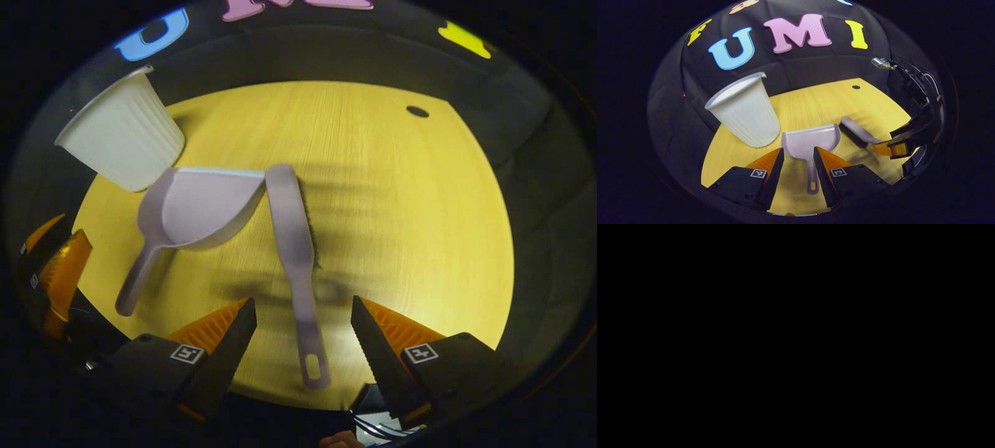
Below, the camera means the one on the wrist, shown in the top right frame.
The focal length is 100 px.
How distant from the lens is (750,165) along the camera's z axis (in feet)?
0.29

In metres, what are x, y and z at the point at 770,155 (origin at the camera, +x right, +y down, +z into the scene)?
(-0.033, 0.062, 0.116)

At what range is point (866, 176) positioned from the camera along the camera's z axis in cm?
5.2

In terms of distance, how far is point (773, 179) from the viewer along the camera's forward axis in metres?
0.07

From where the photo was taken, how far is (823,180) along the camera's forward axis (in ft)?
0.25

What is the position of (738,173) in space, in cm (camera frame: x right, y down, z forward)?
(-5.2, 6.1, 6.3)

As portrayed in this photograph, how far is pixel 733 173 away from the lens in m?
0.06

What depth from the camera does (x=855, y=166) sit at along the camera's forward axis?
72 mm

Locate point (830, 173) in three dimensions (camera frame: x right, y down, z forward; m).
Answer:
(0.031, 0.061, 0.071)

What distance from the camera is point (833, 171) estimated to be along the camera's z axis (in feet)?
0.23

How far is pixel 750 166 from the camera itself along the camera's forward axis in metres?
0.09

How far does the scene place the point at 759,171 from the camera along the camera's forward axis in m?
0.07
